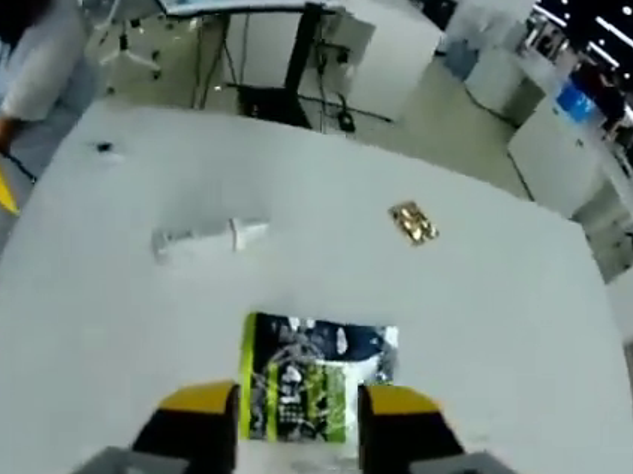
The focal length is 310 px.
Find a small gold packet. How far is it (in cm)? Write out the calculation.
Location: (413, 222)
Endpoints: (397, 203), (429, 241)
Apparent size = √((429 − 397)² + (241 − 203)²) = 50 px
Real size ≈ 7.0 cm
Depth = focal length × real size / apparent size = 310 × 7.0 / 50 = 43.4 cm
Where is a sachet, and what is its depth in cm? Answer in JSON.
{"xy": [315, 377], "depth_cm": 27.1}
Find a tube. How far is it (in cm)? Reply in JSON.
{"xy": [207, 239], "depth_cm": 29.5}
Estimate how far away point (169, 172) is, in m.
0.360
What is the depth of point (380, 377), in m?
0.284
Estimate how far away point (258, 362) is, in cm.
26.6
